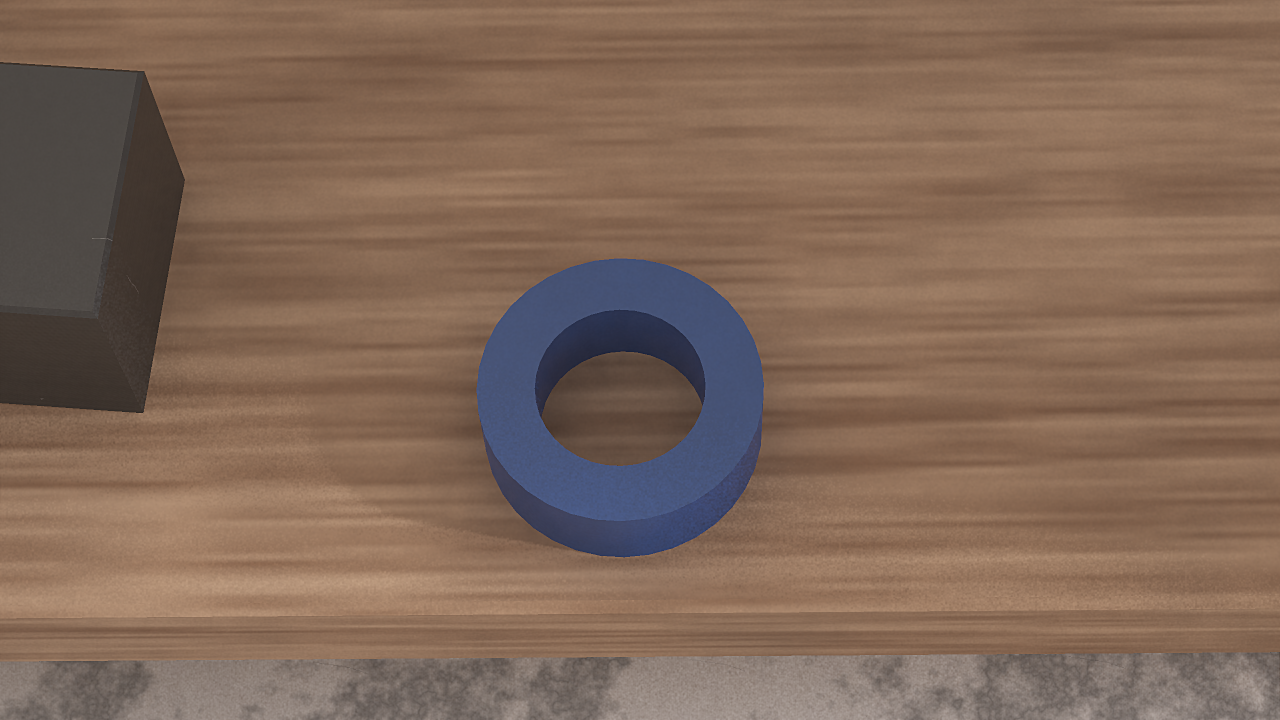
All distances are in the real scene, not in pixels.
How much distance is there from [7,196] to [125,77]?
0.104 ft

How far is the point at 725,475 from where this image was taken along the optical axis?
0.494 meters

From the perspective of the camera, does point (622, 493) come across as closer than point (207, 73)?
Yes

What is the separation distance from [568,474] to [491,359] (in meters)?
0.028

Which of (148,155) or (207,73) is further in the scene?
(207,73)

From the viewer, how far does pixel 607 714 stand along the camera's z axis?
1178 millimetres

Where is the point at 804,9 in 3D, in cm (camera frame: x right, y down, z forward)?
(3.4, -7.3, 55.8)

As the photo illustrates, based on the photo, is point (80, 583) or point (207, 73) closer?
point (80, 583)

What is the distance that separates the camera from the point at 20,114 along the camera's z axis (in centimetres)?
50.0

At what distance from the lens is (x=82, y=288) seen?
0.485 meters

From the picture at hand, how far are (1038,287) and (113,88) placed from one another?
183 millimetres

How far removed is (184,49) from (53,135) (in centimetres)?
6.5

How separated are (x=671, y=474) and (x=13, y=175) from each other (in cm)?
13.3

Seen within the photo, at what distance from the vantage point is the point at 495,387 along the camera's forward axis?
50.3 centimetres

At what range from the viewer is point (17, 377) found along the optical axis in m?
0.511

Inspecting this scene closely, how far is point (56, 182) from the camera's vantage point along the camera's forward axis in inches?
19.44

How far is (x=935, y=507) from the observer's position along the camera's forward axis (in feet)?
1.677

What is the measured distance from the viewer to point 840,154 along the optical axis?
0.543 metres

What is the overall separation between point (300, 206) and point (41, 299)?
72 mm

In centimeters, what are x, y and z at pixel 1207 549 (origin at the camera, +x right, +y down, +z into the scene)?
(10.7, 3.6, 50.6)

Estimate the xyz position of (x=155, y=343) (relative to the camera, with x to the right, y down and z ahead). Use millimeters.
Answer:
(-95, -3, 528)
